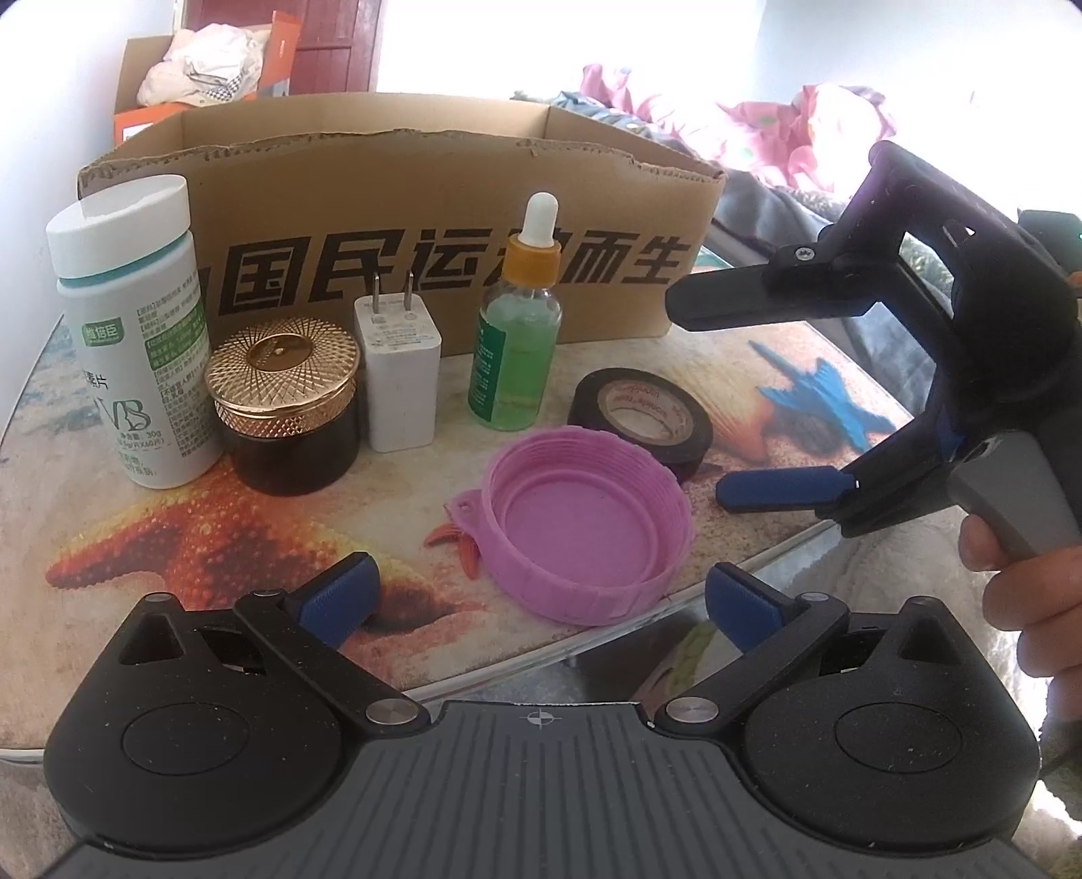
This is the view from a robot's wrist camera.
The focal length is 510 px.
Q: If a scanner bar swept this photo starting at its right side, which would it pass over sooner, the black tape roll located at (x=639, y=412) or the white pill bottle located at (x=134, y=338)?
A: the black tape roll
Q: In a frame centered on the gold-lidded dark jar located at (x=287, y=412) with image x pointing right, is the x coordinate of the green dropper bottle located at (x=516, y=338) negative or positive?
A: positive
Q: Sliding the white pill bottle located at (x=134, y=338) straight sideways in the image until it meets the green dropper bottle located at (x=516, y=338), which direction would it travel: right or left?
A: right
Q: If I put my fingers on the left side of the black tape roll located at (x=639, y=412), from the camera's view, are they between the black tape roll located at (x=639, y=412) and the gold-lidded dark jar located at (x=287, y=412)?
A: yes
